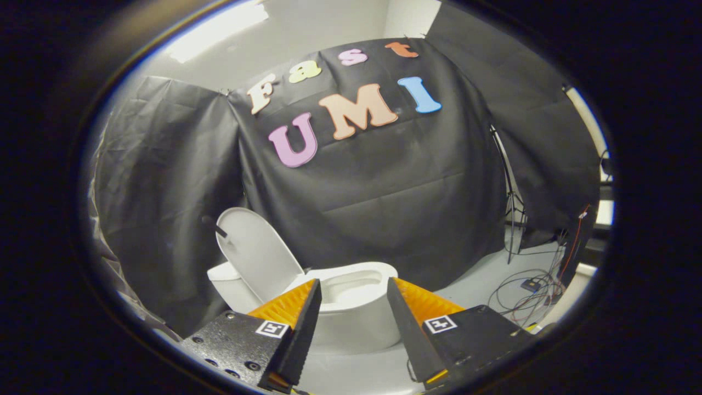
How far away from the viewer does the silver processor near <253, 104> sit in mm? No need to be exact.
There isn't a silver processor in this view.
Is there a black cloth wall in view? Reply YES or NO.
YES.
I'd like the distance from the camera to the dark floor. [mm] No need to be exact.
I don't see any dark floor in this image.
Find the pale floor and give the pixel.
<471, 286>
